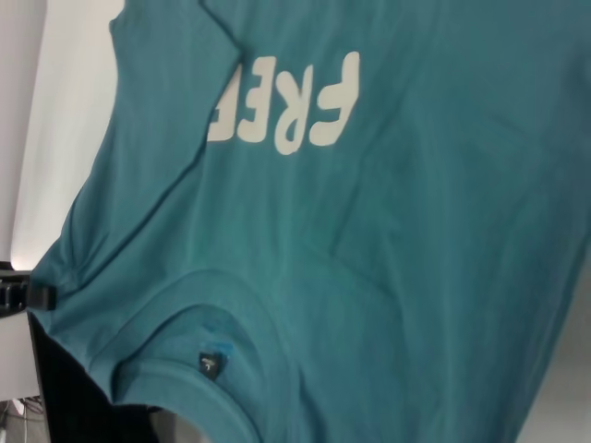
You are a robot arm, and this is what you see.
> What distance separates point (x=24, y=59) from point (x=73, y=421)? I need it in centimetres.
57.8 centimetres
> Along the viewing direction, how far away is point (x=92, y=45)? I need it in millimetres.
656 millimetres
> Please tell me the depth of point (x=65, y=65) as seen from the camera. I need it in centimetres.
73.6 centimetres
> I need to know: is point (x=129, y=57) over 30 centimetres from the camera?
Yes
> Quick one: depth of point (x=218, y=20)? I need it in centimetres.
40.9 centimetres
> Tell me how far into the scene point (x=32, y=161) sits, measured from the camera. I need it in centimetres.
81.8 centimetres
